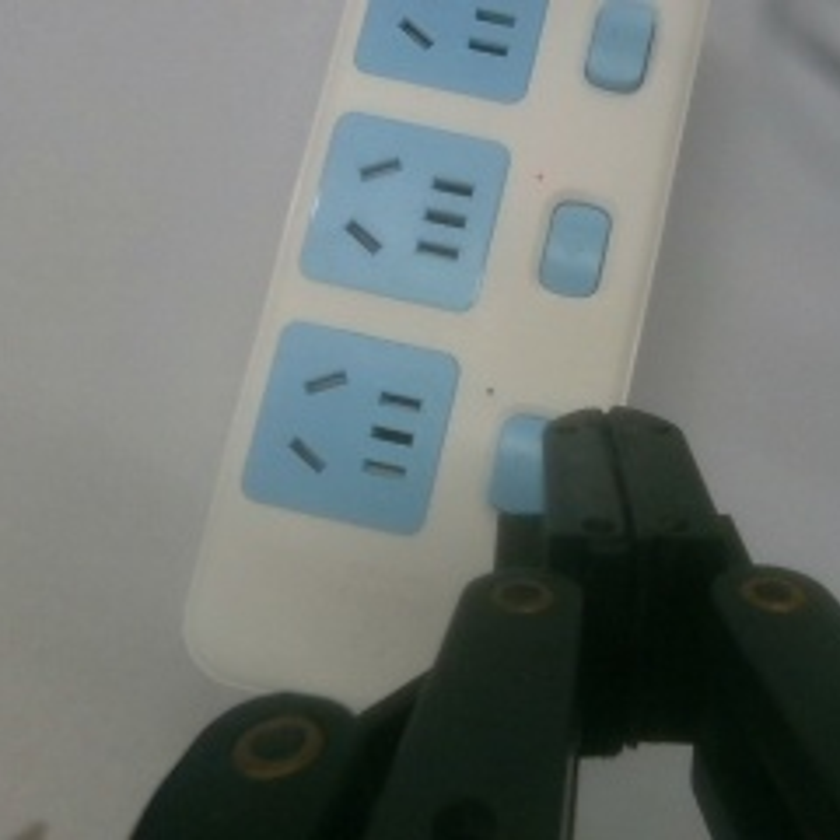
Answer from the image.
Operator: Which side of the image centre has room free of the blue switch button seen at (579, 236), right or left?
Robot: left
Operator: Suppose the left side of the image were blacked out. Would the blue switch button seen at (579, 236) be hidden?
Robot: no
